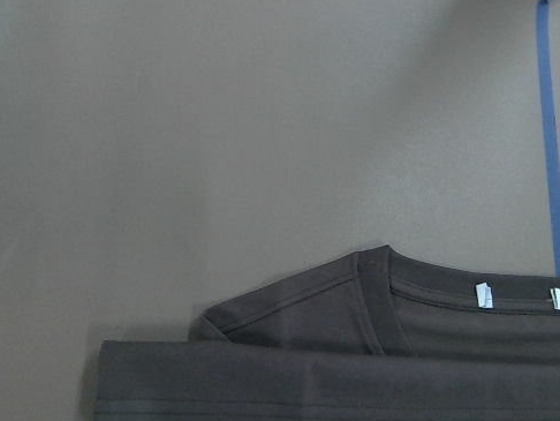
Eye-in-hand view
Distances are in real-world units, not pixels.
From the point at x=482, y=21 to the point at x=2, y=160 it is 0.34 metres.
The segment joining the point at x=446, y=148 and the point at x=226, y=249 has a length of 0.16 metres.
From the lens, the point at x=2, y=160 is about 0.30 metres away.
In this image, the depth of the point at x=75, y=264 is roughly 0.29 metres.
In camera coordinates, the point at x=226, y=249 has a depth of 0.31 metres.
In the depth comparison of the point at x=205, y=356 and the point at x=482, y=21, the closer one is the point at x=205, y=356.
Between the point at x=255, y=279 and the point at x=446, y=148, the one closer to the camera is the point at x=255, y=279.
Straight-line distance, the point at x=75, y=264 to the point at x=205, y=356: 0.09 metres.
